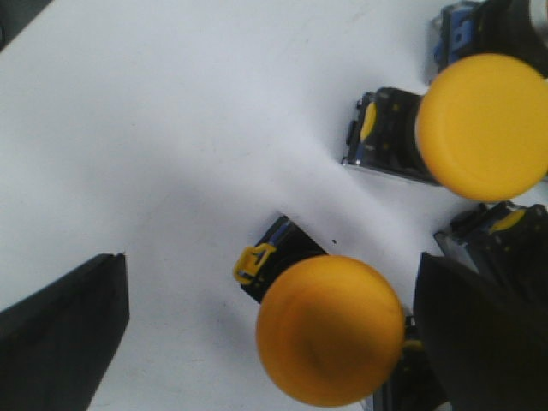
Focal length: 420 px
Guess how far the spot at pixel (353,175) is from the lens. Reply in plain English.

The camera is 184 millimeters from the spot at pixel (353,175).

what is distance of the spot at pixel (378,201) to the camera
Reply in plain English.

Its depth is about 186 millimeters.

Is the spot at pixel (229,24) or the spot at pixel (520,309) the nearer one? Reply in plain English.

The spot at pixel (520,309) is closer.

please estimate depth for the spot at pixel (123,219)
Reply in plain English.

Roughly 171 millimeters.

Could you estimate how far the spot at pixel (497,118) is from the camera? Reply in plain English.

It's about 111 millimeters away.

